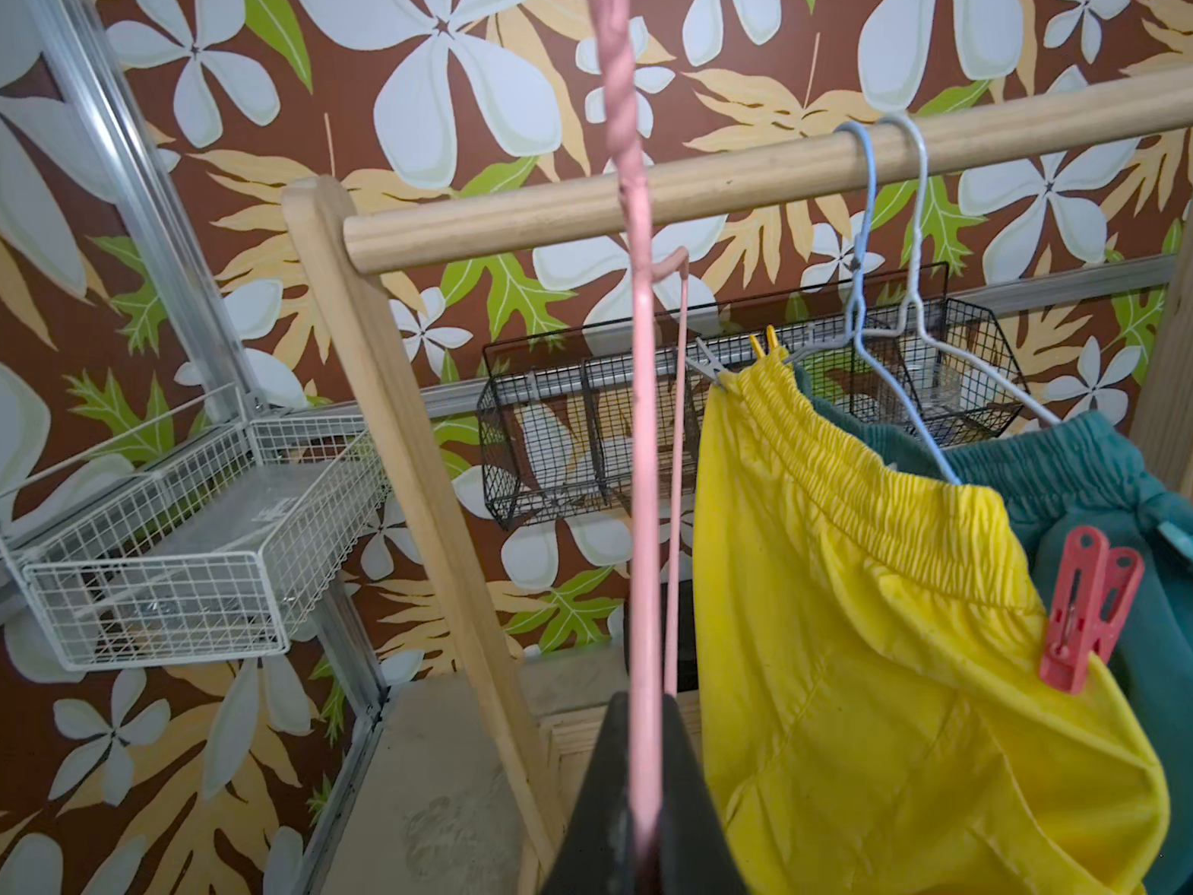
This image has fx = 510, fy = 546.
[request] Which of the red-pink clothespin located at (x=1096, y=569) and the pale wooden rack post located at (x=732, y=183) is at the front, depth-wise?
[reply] The red-pink clothespin
